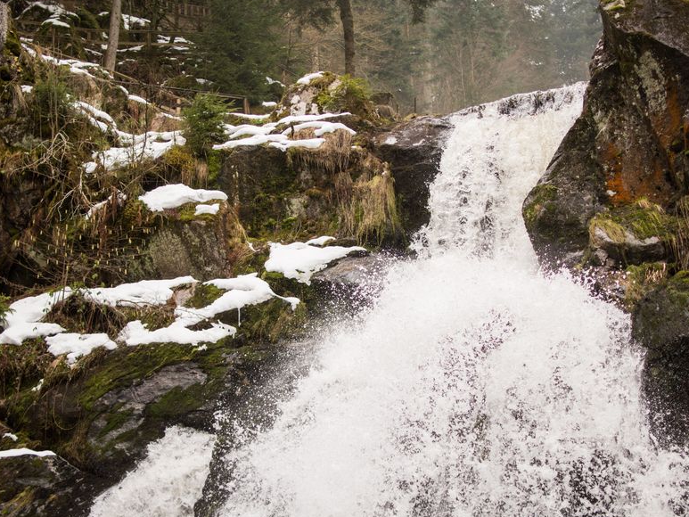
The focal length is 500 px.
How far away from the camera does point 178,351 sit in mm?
5539

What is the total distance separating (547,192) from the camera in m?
6.98

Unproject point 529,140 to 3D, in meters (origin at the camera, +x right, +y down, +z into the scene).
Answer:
(3.15, -2.01, 8.44)

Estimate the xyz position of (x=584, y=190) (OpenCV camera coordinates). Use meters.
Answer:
(3.30, -0.94, 6.83)

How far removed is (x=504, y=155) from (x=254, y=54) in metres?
9.38

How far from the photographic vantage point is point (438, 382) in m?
5.18

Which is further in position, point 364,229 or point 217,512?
point 364,229

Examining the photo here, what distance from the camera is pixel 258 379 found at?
5.56 m

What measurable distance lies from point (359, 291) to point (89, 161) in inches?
176

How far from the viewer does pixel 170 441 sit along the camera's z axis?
5071mm

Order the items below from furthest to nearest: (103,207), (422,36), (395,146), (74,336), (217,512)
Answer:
(422,36)
(395,146)
(103,207)
(74,336)
(217,512)

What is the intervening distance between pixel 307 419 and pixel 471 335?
6.56 feet

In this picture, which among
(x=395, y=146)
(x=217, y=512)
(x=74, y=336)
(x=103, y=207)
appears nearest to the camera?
(x=217, y=512)

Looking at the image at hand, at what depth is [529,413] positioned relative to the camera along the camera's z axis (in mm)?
4654

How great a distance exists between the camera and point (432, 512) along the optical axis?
4.32 meters

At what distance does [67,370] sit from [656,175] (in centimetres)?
746

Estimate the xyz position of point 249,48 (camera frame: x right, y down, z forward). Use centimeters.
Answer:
(-281, -620, 1484)

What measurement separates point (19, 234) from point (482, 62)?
89.7ft

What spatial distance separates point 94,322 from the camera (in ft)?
19.6

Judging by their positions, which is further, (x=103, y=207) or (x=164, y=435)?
(x=103, y=207)

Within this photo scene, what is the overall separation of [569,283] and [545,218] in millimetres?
1235

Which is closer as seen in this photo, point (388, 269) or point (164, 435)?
point (164, 435)

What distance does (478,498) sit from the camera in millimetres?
4309
